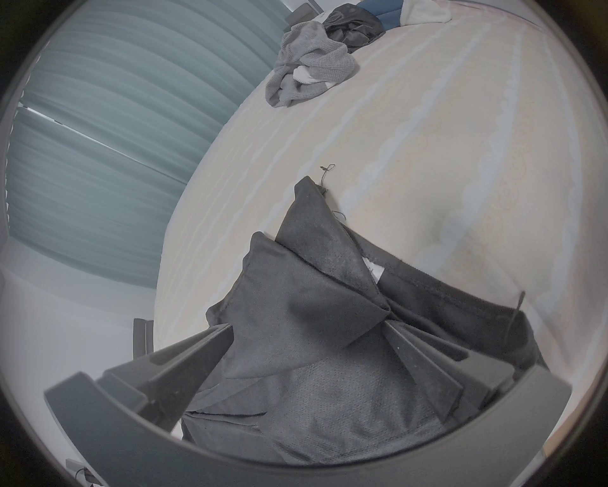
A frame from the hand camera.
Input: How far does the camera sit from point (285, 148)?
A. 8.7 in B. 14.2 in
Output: A
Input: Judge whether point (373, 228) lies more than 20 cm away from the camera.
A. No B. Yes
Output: A
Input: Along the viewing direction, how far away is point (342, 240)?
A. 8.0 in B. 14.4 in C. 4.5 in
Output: C
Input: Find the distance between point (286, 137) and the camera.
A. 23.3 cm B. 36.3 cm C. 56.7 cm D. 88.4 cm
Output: A
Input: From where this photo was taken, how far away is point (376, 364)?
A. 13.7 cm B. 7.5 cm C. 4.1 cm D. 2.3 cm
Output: B
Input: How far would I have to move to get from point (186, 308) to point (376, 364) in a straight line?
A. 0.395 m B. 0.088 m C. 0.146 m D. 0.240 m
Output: A
